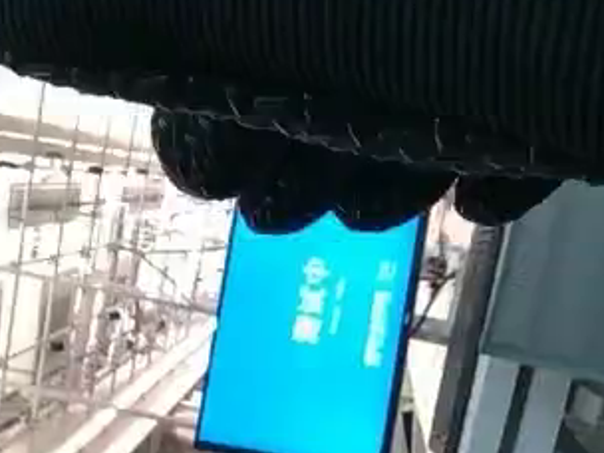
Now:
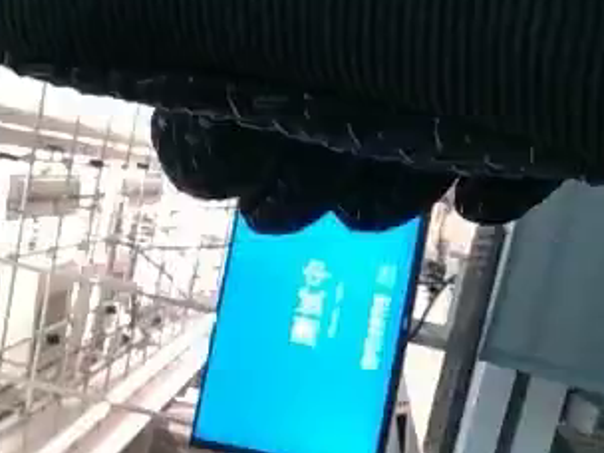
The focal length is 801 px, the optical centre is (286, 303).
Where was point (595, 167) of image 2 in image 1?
on the gripper
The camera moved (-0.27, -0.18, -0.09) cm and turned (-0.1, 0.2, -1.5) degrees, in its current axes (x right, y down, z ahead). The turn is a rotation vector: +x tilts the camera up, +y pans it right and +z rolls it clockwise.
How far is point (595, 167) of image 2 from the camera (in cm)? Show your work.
Same point in image 1: it moves with the camera, so can't triangulate
Depth ≈ 6.3 cm
